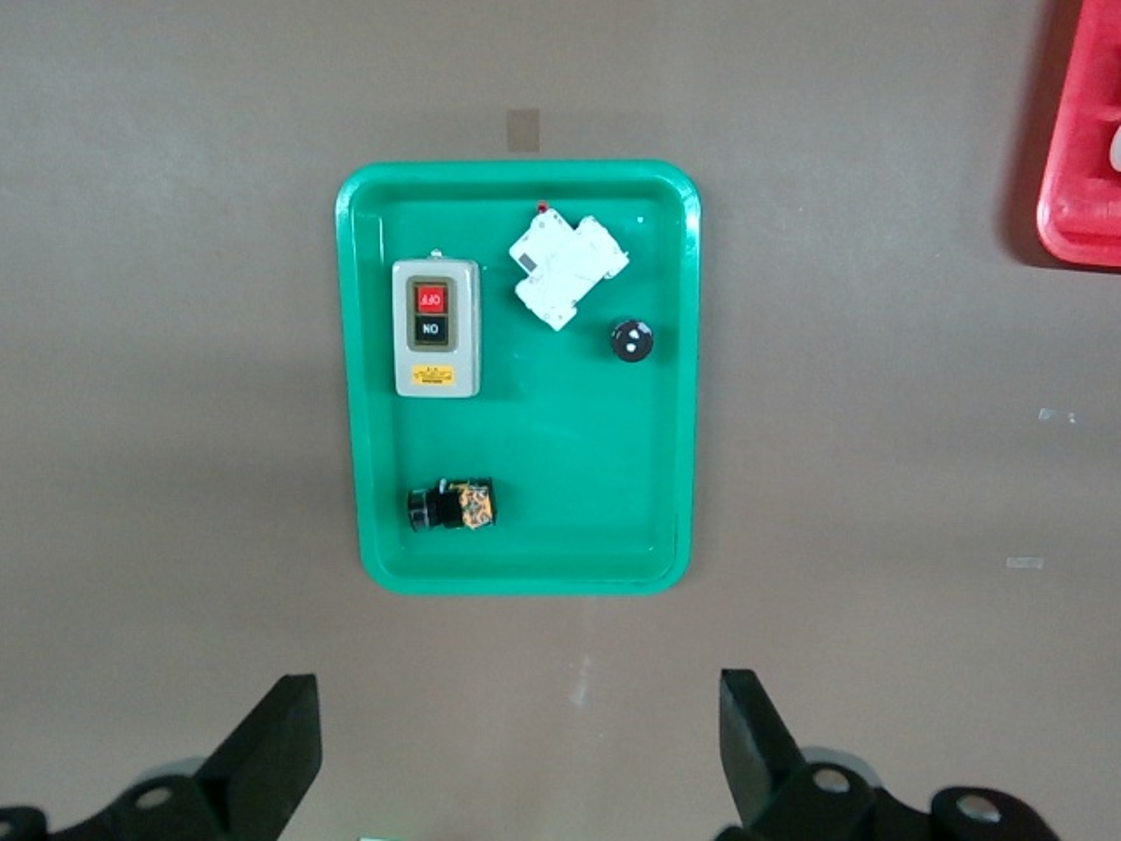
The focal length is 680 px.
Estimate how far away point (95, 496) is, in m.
0.56
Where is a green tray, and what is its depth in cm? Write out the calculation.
Pixel: (582, 433)
Opposite edges: (518, 162), (518, 593)
Size in the image = 593 - 162 = 431 px
Physical size ≈ 32.8 cm
Depth = focal length × physical size / size in the image = 680 × 32.8 / 431 = 51.7 cm
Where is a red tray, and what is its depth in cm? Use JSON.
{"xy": [1079, 200], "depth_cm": 49.1}
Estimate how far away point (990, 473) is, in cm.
54.4
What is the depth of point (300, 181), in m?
0.50
